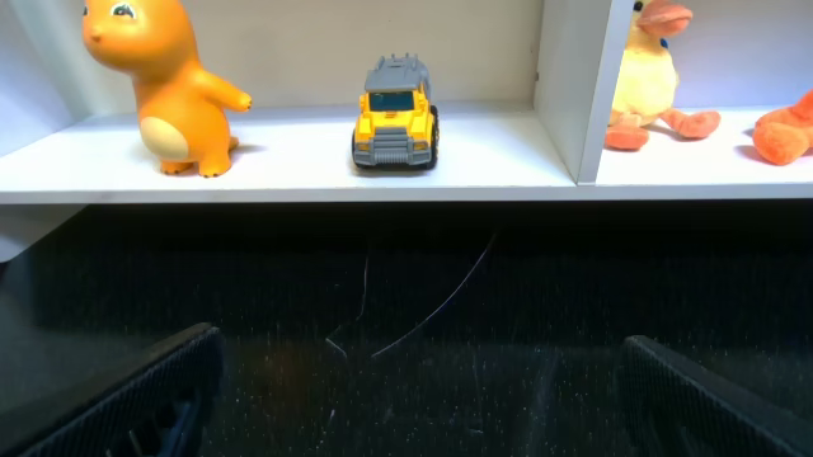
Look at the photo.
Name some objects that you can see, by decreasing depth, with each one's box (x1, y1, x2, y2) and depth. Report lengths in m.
- yellow plush duck: [605, 0, 720, 151]; 0.317 m
- orange dinosaur figurine: [83, 0, 252, 178]; 0.297 m
- yellow toy truck: [352, 55, 440, 169]; 0.288 m
- orange dinosaur figurine: [753, 91, 813, 165]; 0.278 m

